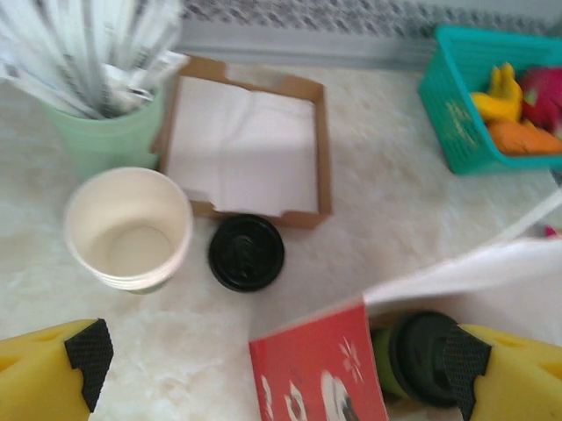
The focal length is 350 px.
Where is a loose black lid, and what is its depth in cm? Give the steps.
Location: (246, 252)
Opposite edges: (242, 291), (250, 214)
Size in the image = √((250 - 242)² + (291 - 214)²) = 77 px
Physical size ≈ 9.0 cm
Distance = focal length × physical size / size in the image = 350 × 9.0 / 77 = 40.9 cm
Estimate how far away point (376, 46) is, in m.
0.641
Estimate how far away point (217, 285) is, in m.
0.409
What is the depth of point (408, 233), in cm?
51.4
